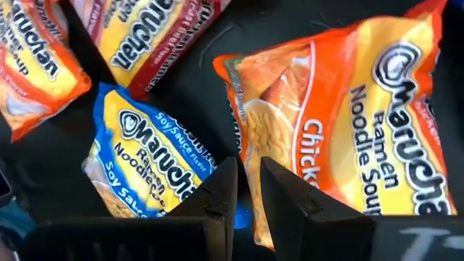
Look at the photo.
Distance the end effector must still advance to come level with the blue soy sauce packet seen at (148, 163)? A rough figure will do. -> 5 centimetres along the approach axis.
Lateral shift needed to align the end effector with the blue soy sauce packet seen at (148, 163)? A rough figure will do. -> Approximately 7 centimetres left.
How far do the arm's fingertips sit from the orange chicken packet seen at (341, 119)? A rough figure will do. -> Around 6 centimetres, I'd say.
